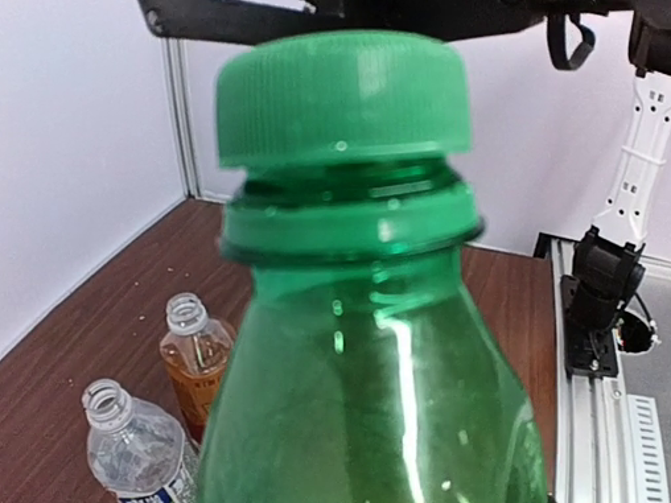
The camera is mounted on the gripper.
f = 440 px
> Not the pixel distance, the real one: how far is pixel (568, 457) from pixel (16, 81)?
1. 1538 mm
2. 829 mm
2
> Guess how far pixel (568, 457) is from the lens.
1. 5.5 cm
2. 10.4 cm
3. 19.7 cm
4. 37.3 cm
4
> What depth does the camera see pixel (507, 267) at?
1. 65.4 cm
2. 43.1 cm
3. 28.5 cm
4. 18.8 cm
1
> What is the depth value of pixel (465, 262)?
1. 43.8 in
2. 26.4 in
2
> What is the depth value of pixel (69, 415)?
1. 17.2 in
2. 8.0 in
1
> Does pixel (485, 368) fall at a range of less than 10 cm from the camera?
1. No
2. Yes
2
